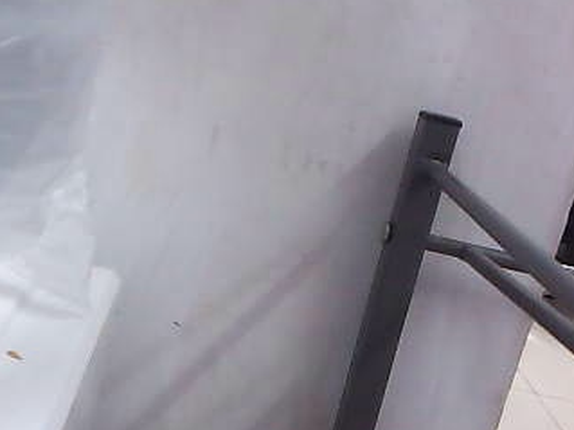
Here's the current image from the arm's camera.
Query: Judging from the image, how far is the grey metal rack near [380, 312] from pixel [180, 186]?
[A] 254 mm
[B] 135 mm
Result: [B]
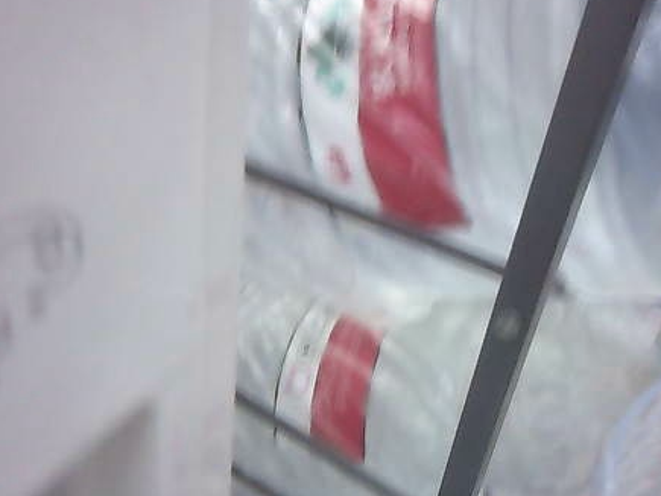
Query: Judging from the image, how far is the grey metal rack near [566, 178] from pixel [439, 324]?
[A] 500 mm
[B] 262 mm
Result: [B]
